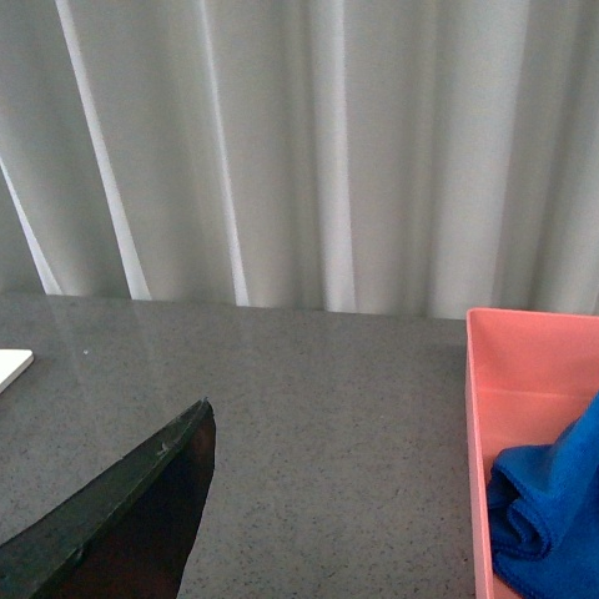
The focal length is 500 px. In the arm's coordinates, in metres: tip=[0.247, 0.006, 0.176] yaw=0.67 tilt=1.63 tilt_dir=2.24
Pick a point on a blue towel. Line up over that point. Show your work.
Blue towel: pixel (584, 501)
Spot straight below the gripper: below the image
Gap right in the image ≈ 0.159 m
Gap up in the image ≈ 0.206 m
Image right, in the arm's axes = (cos(yaw), sin(yaw)) = (cos(0.67), sin(0.67)) = (0.784, 0.621)
Image up, in the arm's axes = (-sin(yaw), cos(yaw)) = (-0.621, 0.784)
Move = gap right * image right + gap up * image up = 0.159 * (0.784, 0.621) + 0.206 * (-0.621, 0.784) = (-0.003, 0.260) m
New position = tip + move = (0.247, 0.006) + (-0.003, 0.260) = (0.244, 0.266) m
Distance to move = sqrt((-0.003)^2 + 0.260^2) = 0.260 m
Lined up before the move (within 0.02 m)? 0.260 >= 0.02, so no
